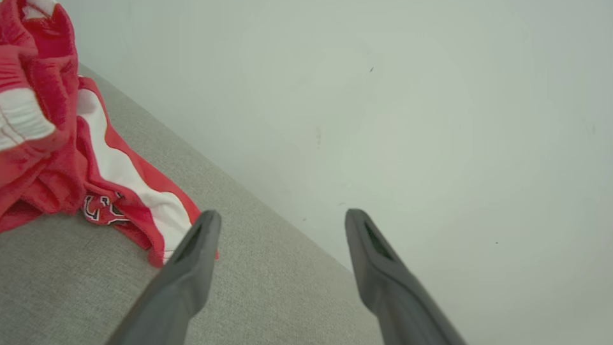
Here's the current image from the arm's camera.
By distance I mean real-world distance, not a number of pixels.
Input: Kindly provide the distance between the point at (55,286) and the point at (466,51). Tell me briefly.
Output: Estimated: 69.1 centimeters.
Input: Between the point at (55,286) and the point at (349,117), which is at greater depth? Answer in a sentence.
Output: That would be the point at (349,117).
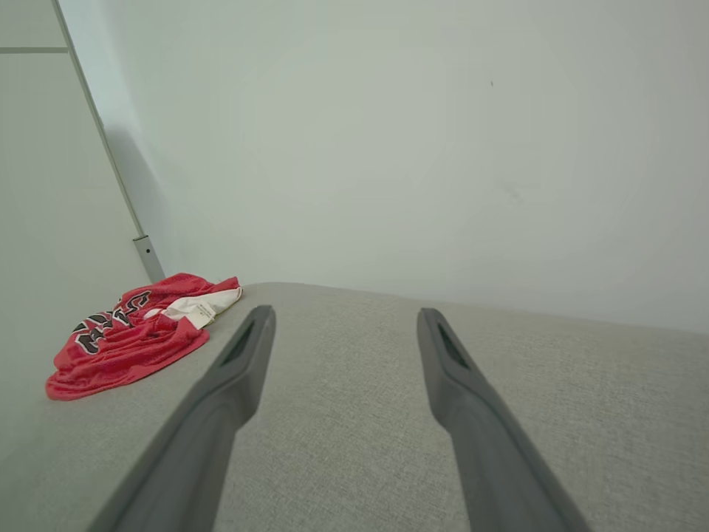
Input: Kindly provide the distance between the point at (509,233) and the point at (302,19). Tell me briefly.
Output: Estimated: 53.2 centimeters.
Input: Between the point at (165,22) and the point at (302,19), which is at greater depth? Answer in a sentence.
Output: That would be the point at (165,22).
